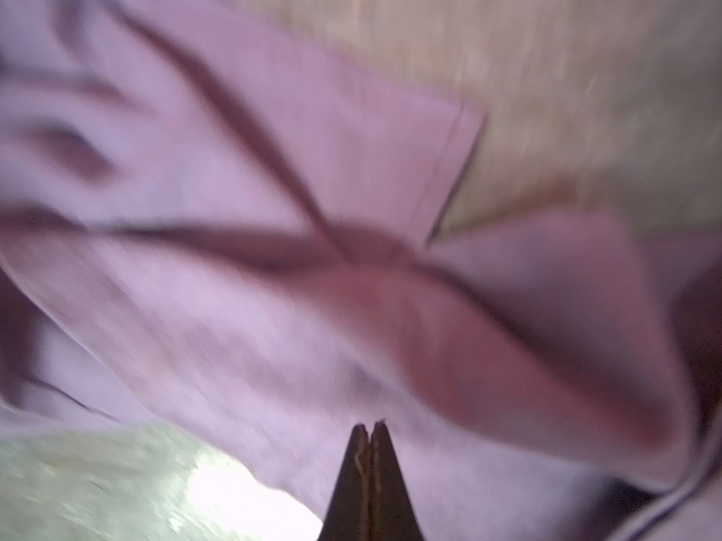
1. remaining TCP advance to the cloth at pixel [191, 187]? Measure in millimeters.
120 millimeters
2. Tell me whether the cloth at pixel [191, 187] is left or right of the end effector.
left
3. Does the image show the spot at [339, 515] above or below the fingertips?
below
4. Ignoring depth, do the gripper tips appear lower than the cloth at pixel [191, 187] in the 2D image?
yes
